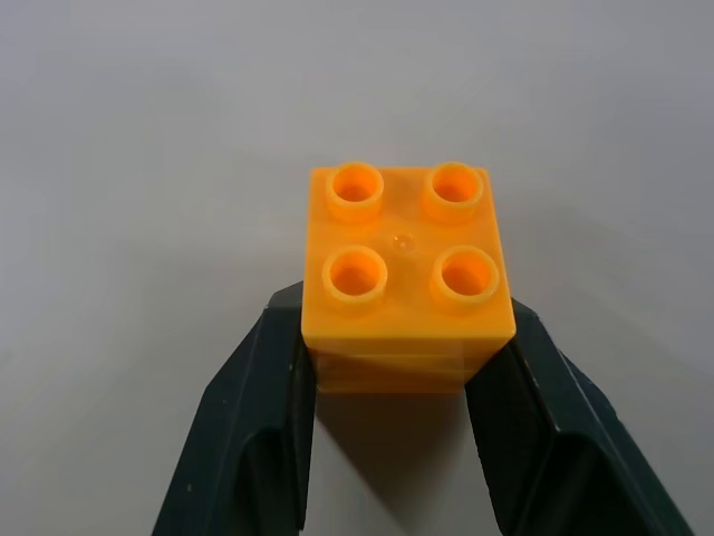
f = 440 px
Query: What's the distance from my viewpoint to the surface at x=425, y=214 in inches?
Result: around 3.1 inches
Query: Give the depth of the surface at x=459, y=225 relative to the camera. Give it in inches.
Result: around 3.0 inches
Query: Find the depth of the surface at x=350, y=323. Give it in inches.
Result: around 2.6 inches
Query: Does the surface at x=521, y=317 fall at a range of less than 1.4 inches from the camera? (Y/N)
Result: N
